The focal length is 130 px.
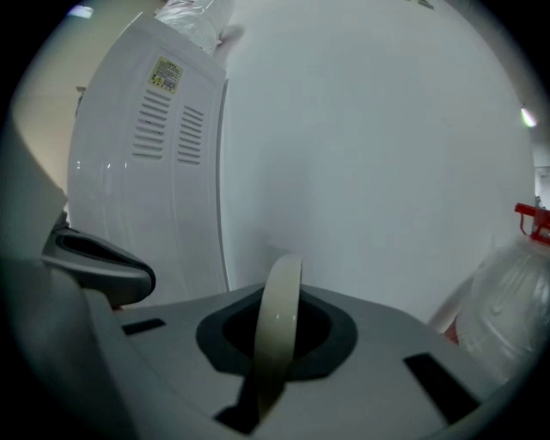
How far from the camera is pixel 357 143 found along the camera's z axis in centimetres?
19.2

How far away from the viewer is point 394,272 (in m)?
0.204

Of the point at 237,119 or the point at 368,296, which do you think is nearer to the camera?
the point at 368,296

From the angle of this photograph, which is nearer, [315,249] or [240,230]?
[315,249]

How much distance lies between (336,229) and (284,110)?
263 mm

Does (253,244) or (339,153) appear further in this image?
(253,244)

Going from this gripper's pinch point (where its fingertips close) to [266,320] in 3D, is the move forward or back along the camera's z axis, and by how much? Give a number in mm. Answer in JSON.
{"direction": "back", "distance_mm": 42}

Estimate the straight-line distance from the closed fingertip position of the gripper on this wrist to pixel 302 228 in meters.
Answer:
0.161

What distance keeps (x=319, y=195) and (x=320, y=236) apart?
0.080 metres

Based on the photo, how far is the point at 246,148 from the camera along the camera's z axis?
0.263 meters

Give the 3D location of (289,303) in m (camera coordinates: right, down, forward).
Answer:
(0.007, 0.051, 0.070)

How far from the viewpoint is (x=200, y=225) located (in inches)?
10.52

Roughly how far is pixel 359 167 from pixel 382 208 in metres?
0.086

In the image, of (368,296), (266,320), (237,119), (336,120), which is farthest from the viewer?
(237,119)

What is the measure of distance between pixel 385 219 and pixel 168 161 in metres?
0.405

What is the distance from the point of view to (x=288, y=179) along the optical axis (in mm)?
245

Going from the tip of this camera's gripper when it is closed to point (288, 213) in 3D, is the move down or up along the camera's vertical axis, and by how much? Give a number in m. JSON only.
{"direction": "up", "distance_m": 0.064}

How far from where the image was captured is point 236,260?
0.325 metres

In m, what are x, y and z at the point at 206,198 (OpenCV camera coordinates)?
(-0.165, -0.047, 0.275)

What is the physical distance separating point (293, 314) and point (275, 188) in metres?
0.225

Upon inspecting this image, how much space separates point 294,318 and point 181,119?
33.4 cm

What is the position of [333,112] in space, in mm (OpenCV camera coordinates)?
(104, -203, 193)

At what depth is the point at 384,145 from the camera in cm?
17.5

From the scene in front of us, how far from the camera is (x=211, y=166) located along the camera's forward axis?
0.894 feet

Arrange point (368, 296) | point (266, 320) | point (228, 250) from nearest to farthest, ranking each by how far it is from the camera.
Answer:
point (266, 320), point (368, 296), point (228, 250)

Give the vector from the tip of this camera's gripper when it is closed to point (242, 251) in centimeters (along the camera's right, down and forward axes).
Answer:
(-8.1, 2.8, 20.6)

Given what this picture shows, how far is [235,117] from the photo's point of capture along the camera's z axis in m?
0.258
